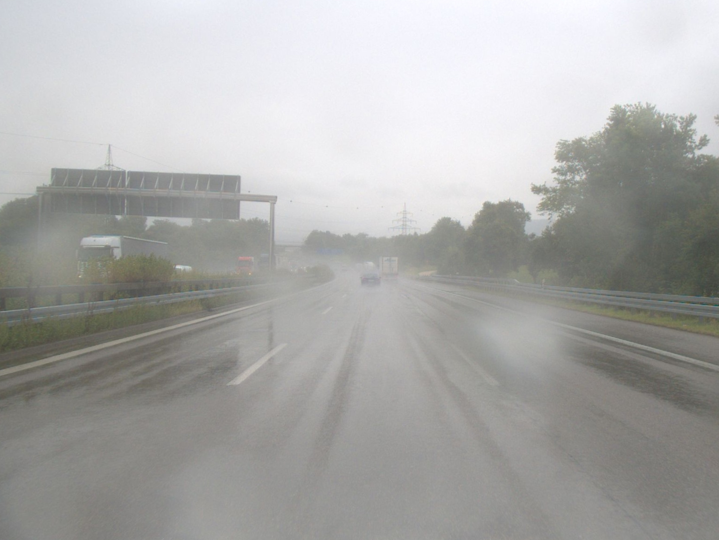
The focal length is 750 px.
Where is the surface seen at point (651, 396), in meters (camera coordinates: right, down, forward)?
(3.69, 1.53, 9.37)

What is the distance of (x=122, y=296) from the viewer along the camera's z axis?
21.2 meters

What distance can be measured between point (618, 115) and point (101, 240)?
1738 inches

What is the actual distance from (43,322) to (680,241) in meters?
46.8

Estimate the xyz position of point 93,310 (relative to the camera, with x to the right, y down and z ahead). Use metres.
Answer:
(-6.33, 0.91, 18.25)

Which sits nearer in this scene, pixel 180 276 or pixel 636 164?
pixel 180 276

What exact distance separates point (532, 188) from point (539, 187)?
2.26 ft

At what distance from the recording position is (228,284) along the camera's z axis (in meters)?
38.1

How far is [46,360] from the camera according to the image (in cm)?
1320

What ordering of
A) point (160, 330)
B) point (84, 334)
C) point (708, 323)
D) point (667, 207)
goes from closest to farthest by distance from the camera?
point (84, 334) < point (160, 330) < point (708, 323) < point (667, 207)

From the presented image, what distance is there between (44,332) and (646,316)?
61.9 ft

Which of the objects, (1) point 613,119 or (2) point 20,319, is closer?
(2) point 20,319

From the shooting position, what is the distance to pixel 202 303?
96.0 ft

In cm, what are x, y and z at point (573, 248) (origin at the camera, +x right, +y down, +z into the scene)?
(2162, -205, 7516)

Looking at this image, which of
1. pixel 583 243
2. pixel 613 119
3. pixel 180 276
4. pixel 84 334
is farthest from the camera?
pixel 583 243

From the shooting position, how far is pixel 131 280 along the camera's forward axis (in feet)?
75.8

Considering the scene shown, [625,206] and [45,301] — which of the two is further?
[625,206]

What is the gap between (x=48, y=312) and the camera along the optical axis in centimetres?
1561

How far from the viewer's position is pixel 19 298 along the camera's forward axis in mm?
16445

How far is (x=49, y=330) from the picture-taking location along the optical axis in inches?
615

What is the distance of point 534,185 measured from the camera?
71606 mm

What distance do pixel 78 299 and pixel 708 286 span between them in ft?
107

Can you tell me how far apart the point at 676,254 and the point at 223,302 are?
1324 inches
